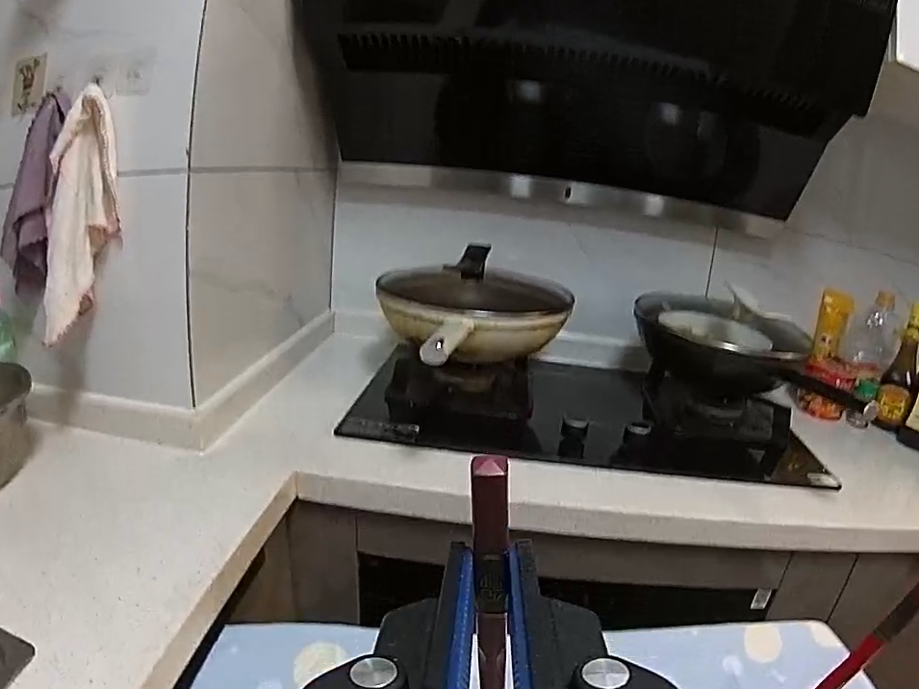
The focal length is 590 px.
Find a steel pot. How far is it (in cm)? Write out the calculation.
Pixel: (464, 310)
Edge pixels: (461, 257), (497, 362)
Span in the image = √((497 - 461)² + (362 - 257)²) = 111 px
Physical span ≈ 17.5 cm
Depth = focal length × physical span / span in the image = 590 × 17.5 / 111 = 93.0 cm
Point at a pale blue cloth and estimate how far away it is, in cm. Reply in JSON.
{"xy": [741, 671], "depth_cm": 52.6}
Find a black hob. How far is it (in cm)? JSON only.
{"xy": [544, 410], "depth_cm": 96.1}
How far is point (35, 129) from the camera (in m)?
0.538
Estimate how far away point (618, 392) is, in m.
1.073
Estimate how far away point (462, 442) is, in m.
0.825
